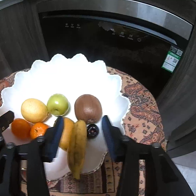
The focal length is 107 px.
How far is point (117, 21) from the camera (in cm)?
26.0
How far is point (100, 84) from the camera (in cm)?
24.9
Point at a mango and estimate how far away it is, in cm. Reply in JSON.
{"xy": [67, 132], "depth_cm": 17.8}
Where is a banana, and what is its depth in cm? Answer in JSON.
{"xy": [77, 146], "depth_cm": 13.6}
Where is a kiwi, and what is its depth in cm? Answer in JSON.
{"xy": [88, 108], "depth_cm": 19.3}
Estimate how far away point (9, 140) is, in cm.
16.0
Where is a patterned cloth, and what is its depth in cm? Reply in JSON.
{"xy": [139, 102], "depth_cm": 24.9}
